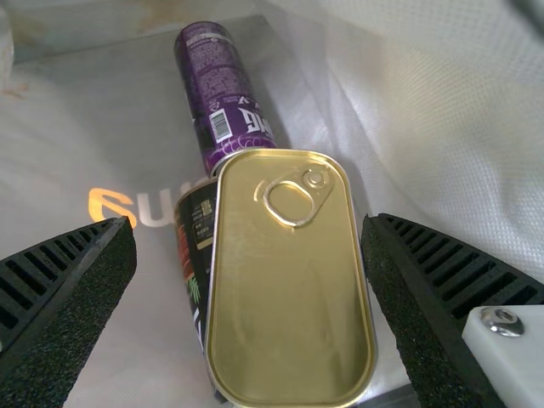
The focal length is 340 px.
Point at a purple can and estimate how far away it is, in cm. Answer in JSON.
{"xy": [223, 93], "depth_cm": 26.0}
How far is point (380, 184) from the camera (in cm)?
26.3
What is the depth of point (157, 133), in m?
0.295
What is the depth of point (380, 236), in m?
0.101
